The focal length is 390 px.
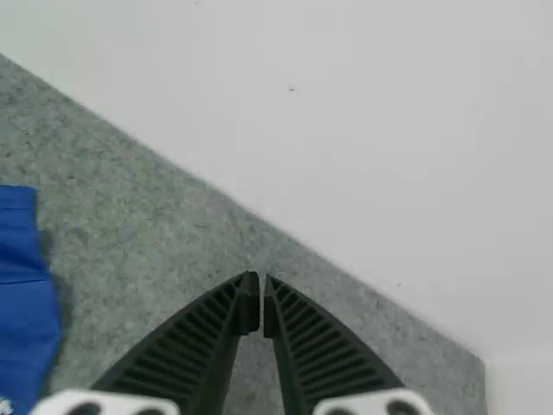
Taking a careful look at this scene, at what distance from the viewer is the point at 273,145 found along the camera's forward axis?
0.314m

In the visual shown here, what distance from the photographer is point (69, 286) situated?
245mm

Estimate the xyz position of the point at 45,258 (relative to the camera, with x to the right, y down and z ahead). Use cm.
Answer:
(-14.9, 3.1, 24.3)

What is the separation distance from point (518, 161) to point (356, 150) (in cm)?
11.2

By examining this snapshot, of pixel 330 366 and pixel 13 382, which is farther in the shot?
pixel 13 382

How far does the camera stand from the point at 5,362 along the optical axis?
0.211 m

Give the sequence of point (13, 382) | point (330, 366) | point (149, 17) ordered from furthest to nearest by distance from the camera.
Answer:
point (149, 17), point (13, 382), point (330, 366)

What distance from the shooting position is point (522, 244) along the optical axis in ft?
1.121

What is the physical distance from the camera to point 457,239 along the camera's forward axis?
1.180 ft

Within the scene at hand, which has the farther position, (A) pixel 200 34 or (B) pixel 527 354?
(B) pixel 527 354

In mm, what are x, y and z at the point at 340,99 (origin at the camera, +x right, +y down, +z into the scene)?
(38, -74, 267)

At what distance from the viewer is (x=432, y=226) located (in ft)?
1.152

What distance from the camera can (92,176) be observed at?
280 mm

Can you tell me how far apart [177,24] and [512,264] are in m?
0.349

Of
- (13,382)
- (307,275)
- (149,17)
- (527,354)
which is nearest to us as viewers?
(13,382)

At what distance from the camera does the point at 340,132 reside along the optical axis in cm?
29.0

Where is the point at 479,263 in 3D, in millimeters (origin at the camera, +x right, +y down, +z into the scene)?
(189, 54, 380)

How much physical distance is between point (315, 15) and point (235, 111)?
0.097 metres

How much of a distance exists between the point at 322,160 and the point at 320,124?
0.037 metres

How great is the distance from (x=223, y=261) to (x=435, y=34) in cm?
21.8

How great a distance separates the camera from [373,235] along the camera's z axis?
384 millimetres

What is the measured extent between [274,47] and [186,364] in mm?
211

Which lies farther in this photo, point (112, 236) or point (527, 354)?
point (527, 354)
